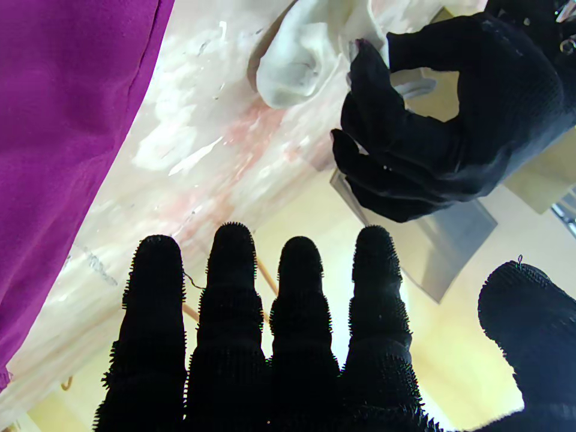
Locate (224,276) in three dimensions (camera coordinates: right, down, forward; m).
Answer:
(-0.020, 0.020, 0.107)

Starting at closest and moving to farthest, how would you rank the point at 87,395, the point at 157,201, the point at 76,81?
the point at 76,81 → the point at 157,201 → the point at 87,395

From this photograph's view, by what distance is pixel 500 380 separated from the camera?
696 millimetres

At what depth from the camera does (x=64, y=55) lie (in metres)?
0.105

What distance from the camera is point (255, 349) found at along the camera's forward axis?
9.2cm

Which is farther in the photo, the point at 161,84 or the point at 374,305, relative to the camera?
the point at 161,84

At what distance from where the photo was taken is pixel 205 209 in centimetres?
32.0

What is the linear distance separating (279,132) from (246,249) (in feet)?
0.674

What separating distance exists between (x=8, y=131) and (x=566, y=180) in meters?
0.512

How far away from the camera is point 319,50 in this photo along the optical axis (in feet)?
0.688

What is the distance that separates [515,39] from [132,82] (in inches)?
7.22

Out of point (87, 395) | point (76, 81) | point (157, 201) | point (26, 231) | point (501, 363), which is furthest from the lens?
point (501, 363)

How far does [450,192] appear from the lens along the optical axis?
0.184m

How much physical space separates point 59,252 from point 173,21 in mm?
136

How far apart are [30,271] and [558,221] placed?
49.41 inches

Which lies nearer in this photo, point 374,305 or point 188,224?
point 374,305

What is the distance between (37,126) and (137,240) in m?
0.157

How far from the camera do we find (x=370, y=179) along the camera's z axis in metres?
0.204

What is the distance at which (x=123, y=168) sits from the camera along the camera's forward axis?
18.0 cm

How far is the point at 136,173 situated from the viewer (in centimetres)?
19.1

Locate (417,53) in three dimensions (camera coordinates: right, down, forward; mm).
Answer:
(71, -89, 176)

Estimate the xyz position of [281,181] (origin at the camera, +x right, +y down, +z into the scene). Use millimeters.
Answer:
(-8, -48, 459)

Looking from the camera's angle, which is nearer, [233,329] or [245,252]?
[233,329]
